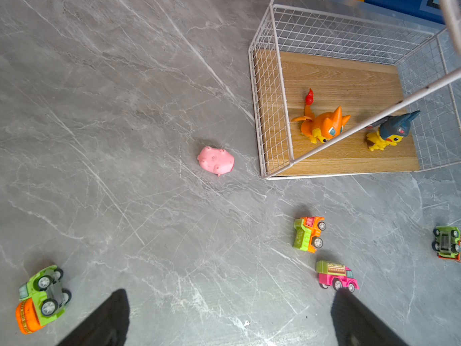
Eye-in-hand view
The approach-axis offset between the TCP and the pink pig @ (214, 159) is 8 inches.
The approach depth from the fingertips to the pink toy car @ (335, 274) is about 6 inches.
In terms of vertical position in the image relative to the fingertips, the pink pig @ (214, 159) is further up.
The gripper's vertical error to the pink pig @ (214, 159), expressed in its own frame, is 1 inch down.
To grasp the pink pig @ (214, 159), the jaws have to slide left.
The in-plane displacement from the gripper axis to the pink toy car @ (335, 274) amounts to 6 inches right and 6 inches down.
